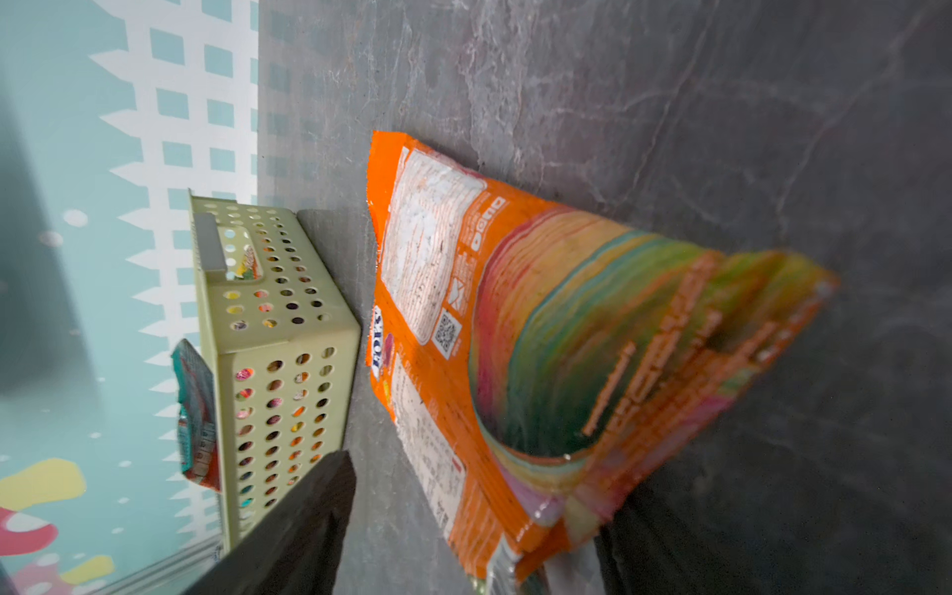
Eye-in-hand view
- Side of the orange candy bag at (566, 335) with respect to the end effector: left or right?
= right
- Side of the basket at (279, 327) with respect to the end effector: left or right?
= left
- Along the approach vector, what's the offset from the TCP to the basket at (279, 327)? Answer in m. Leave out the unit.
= 0.107
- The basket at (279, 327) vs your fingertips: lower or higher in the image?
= higher
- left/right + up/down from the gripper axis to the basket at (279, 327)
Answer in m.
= 0.116 left, 0.021 down
